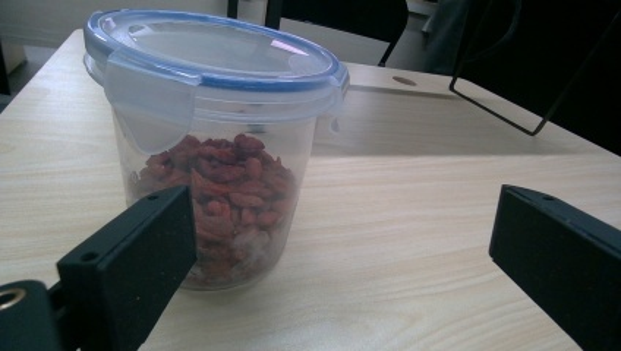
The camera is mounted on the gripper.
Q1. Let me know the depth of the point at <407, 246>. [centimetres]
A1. Estimated at 22.3 cm.

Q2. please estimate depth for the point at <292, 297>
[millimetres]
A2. 167 mm or so.

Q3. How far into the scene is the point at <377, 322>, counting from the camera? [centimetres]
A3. Looks like 16.5 cm.

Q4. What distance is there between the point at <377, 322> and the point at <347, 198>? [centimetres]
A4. ~10.9 cm

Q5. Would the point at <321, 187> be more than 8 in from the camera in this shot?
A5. Yes

